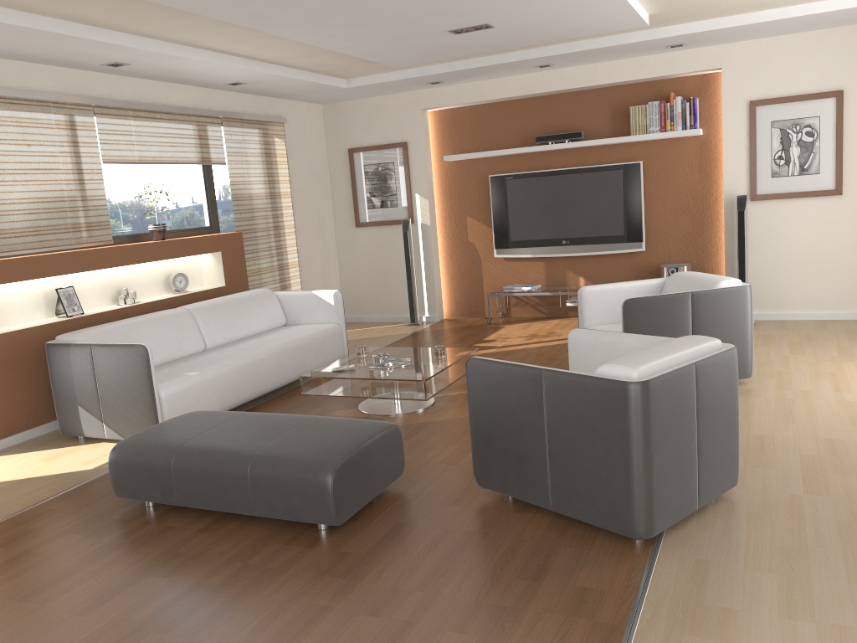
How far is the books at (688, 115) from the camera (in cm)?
702.0
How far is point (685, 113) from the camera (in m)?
7.016
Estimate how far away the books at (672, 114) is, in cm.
707.0
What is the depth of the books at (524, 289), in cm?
784.7
